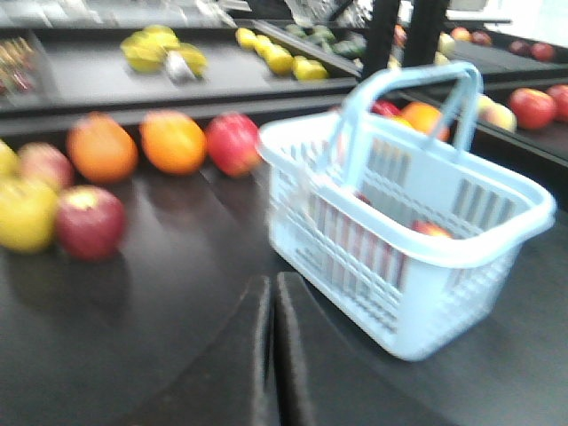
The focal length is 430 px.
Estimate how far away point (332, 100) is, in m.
0.929
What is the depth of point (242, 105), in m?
0.925
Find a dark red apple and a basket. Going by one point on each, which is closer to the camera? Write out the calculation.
Dark red apple: at (556, 92), depth ≈ 108.0 cm
Basket: at (414, 288), depth ≈ 37.6 cm
Compare the depths: 37.6 < 108.0
Closer to the camera: basket
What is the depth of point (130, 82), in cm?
111.5
